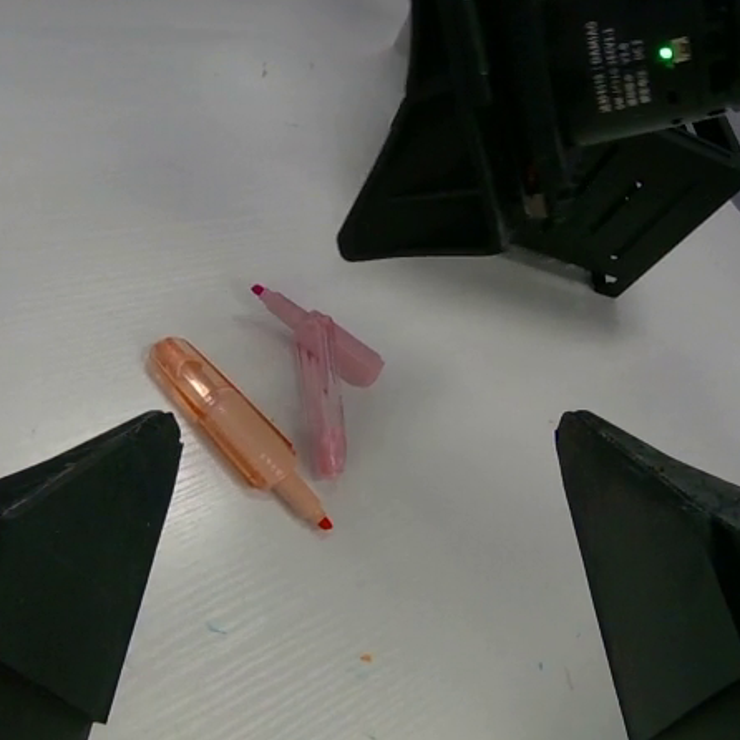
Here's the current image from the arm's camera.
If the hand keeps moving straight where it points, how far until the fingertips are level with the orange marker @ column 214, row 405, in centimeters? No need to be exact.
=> 9 centimeters
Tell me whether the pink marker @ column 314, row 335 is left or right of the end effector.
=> Left
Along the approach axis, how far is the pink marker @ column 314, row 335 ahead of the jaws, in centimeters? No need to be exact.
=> 14 centimeters
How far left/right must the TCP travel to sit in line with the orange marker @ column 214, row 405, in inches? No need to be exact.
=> Left by 3 inches
